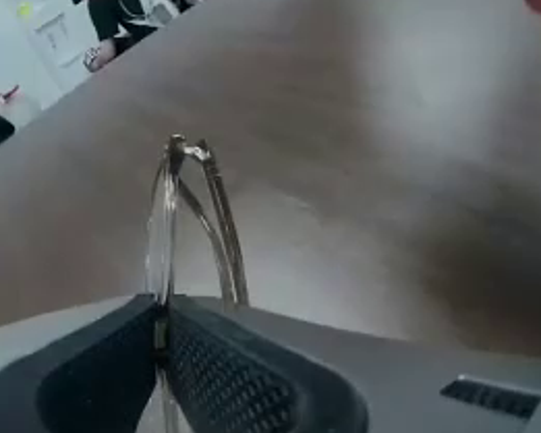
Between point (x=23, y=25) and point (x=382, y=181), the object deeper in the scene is point (x=23, y=25).
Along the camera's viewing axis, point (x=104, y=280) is 9.3 inches out.
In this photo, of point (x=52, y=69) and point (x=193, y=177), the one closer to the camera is point (x=193, y=177).
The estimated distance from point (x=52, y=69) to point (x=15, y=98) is 13.6 inches.
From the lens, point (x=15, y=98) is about 52.3 inches away.
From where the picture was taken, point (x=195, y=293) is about 8.8 inches away.
